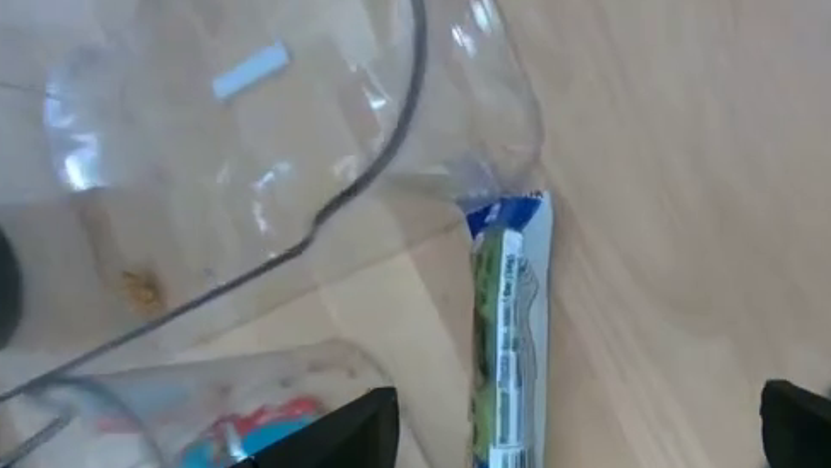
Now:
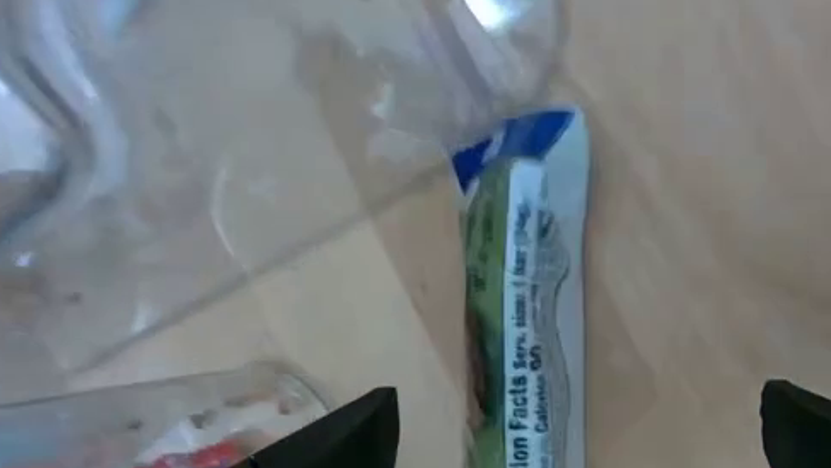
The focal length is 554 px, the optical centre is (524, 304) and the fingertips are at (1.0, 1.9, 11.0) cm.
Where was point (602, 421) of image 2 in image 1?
[558, 386]
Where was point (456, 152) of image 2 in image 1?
[469, 213]
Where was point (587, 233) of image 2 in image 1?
[551, 268]
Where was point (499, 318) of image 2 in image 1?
[494, 321]
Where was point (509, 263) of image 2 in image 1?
[501, 289]
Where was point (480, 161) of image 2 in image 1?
[484, 220]
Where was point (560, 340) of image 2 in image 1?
[531, 334]
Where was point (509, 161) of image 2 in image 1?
[501, 229]
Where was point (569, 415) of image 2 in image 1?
[536, 380]
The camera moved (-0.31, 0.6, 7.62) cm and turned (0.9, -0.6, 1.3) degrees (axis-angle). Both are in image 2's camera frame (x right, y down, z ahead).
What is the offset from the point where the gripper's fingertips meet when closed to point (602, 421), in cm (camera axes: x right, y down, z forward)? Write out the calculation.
In image 1: (558, 386)
Lens distortion: small
Corrected for the turn = (558, 386) rotated by (-0.9, 0.6, -1.3) degrees = (566, 394)
Shift in x = 566 - 602 = -36 px
Pixels from centre = 566 - 524 = 42 px
Depth = (focal length × move right - pixels from centre × move ahead) / shift = (554 × (-0.31) - 42 × 7.62) / (-36) = (-171.74 - 320.04) / (-36) = -491.78 / (-36) = 13.7 cm
Right of the camera = (x - centre x) × depth / focal length = (602 - 524) × 13.7 / 554 = 1.9 cm
Down from the camera = (y - centre y) × depth / focal length = (421 - 304) × 13.7 / 554 = 2.9 cm
Offset = (right, down, depth) - fingertips = (1.9, 2.9, 13.7) - (1.0, 1.9, 11.0) = (0.9, 1.0, 2.7) cm
Between the fingers? no
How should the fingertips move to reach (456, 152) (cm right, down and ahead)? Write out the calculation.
In image 1: (469, 213)
Lens distortion: small
Corrected for the turn = (469, 213) rotated by (-0.9, 0.6, -1.3) degrees = (473, 223)
Shift in y = 223 - 152 = 71 px
Pixels from centre = 223 - 304 = -81 px
Depth = (focal length × move down - pixels from centre × move ahead) / shift = (554 × 0.6 - (-81) × 7.62) / 71 = (332.4 - (-617.22)) / 71 = 949.62 / 71 = 13.4 cm
Right of the camera = (x - centre x) × depth / focal length = (456 - 524) × 13.4 / 554 = -1.6 cm
Down from the camera = (y - centre y) × depth / focal length = (152 - 304) × 13.4 / 554 = -3.7 cm
Offset = (right, down, depth) - fingertips = (-1.6, -3.7, 13.4) - (1.0, 1.9, 11.0) = (-2.6, -5.6, 2.4) cm
Between the fingers? no
